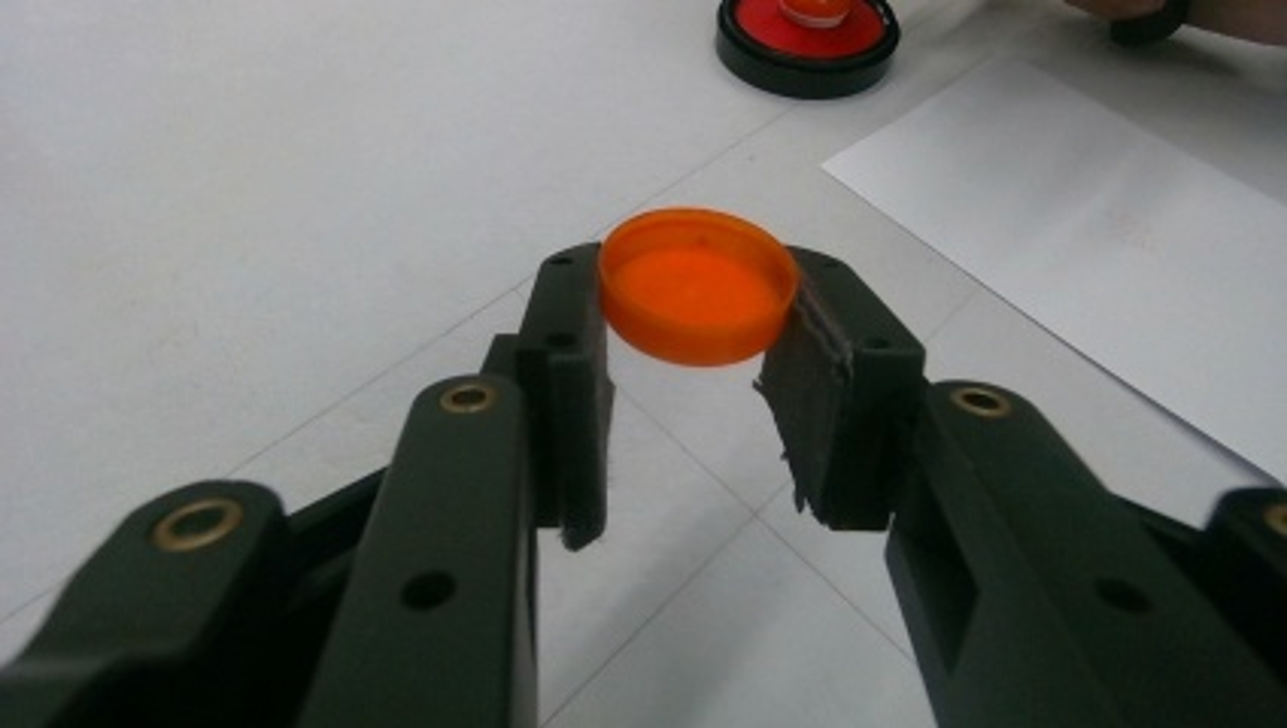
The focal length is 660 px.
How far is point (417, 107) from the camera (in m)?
0.235
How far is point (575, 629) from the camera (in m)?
0.140
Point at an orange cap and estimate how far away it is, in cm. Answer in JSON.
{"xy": [699, 283], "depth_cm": 11.2}
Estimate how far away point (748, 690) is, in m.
0.134
